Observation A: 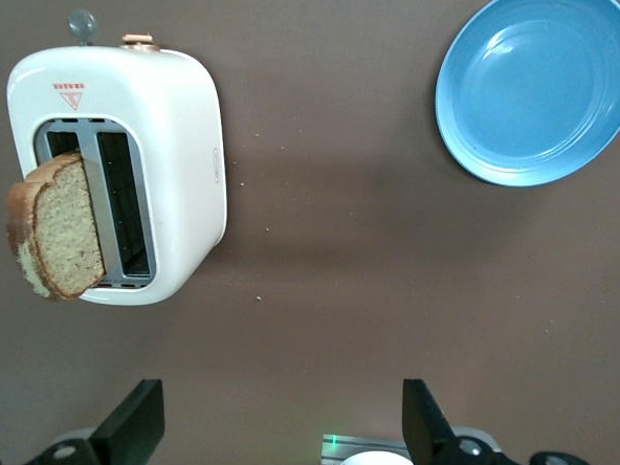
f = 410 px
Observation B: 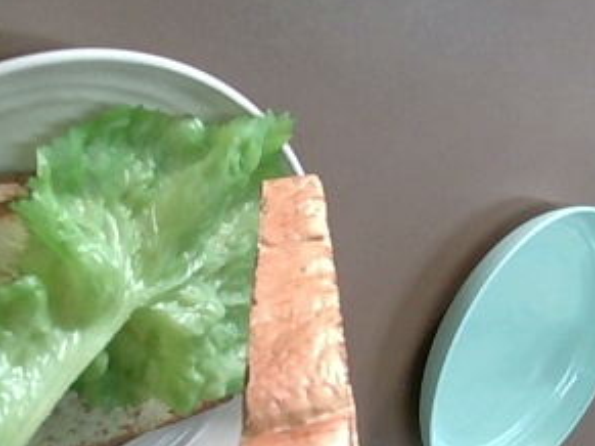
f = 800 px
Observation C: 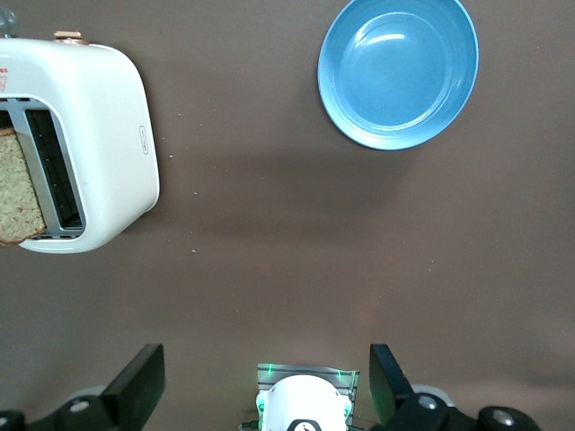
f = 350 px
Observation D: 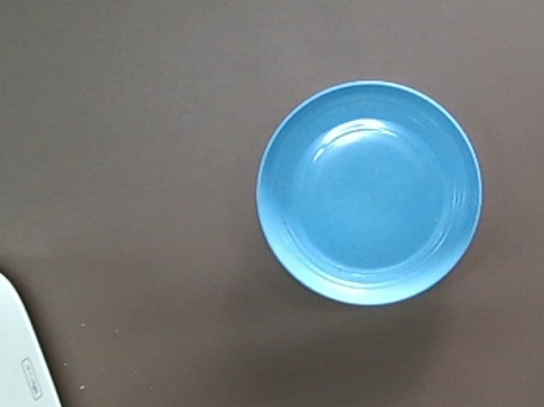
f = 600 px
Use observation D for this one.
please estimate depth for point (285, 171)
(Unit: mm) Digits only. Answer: 545
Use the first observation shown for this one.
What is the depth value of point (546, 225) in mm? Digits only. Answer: 488
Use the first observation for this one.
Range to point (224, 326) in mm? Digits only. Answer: 574
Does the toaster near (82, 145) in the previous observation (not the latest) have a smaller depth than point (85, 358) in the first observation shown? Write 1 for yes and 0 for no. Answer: 1
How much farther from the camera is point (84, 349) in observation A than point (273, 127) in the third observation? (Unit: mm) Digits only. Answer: 114
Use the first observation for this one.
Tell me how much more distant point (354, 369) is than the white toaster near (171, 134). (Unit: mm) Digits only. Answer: 255
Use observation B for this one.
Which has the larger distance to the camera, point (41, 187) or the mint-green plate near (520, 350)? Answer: mint-green plate near (520, 350)
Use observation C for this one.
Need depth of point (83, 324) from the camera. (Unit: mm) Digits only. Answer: 646
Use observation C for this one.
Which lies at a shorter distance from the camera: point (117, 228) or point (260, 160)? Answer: point (117, 228)
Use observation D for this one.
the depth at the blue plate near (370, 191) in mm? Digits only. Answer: 545
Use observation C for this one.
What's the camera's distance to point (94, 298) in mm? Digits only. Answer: 621
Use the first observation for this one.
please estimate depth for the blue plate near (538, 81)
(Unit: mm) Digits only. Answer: 425
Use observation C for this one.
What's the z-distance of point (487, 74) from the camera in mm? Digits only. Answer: 455
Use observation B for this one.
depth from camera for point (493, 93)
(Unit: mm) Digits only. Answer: 408
